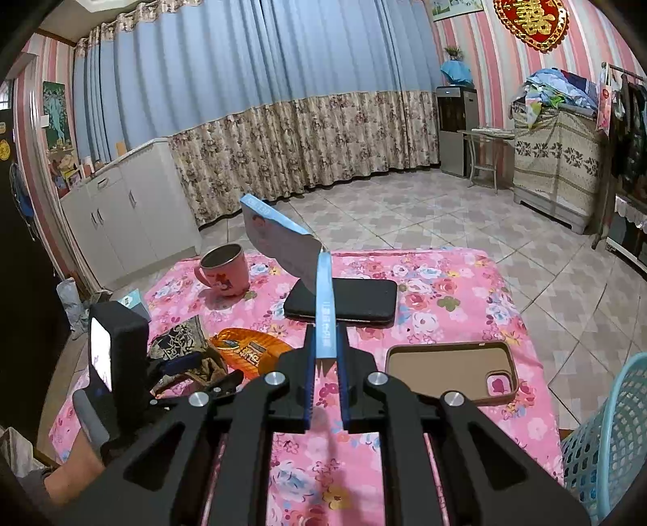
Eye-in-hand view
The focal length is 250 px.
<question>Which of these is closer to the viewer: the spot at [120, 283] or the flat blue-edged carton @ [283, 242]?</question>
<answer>The flat blue-edged carton @ [283, 242].</answer>
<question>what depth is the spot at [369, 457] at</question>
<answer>0.170 m.</answer>
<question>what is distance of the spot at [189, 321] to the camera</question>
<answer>0.321 m.</answer>
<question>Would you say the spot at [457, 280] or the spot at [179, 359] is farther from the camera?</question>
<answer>The spot at [457, 280].</answer>
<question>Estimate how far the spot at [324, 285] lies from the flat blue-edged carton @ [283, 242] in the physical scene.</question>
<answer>0.062 m.</answer>
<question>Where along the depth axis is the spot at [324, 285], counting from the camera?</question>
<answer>0.133 m.</answer>
